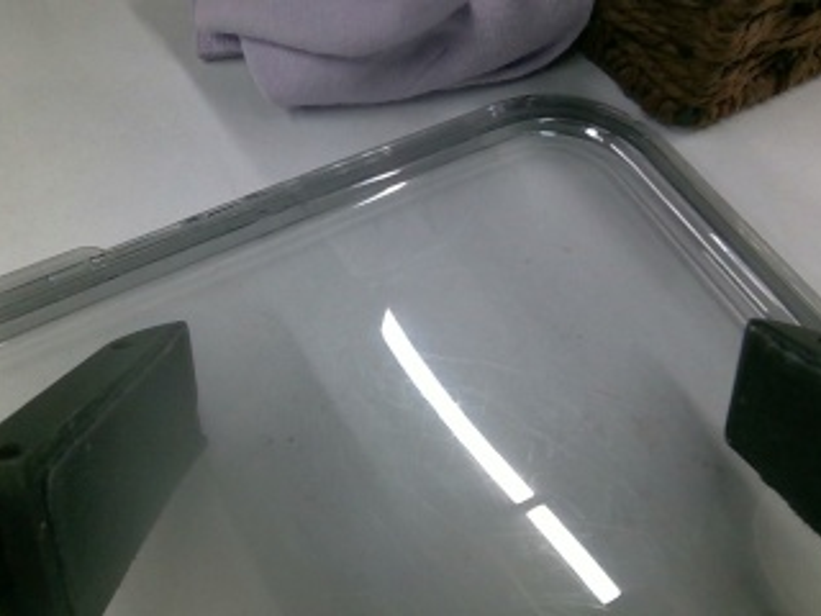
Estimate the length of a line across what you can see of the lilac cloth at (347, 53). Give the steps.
True size: about 9.5 cm
Edges: (198, 53), (560, 53)
Apparent size = 560 - 198 = 362 px
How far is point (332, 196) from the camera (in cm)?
12.8
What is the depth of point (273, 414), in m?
0.105
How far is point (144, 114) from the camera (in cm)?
14.3
